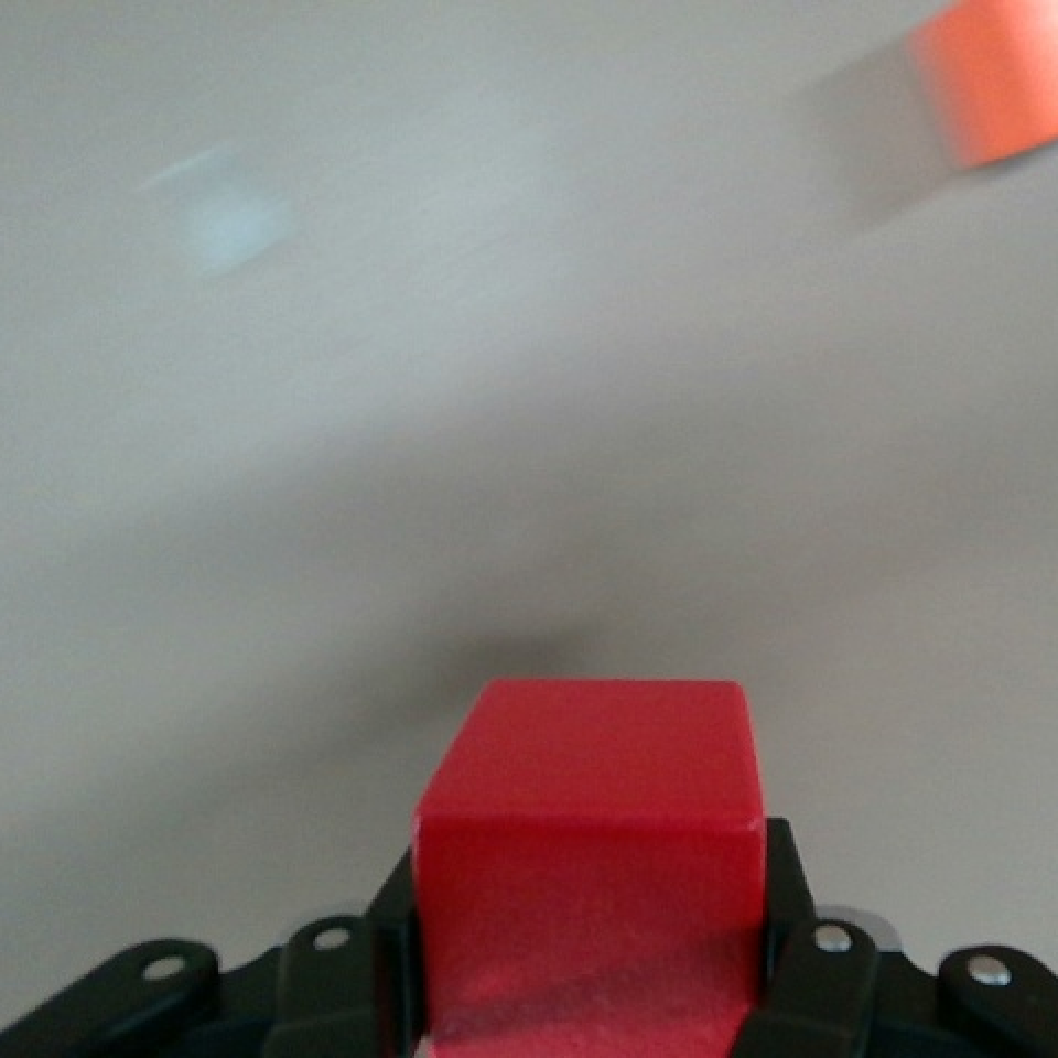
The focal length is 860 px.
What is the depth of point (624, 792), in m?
0.119
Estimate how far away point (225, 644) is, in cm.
26.4
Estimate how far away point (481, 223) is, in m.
0.258
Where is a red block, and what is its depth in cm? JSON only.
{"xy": [591, 821], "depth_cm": 11.4}
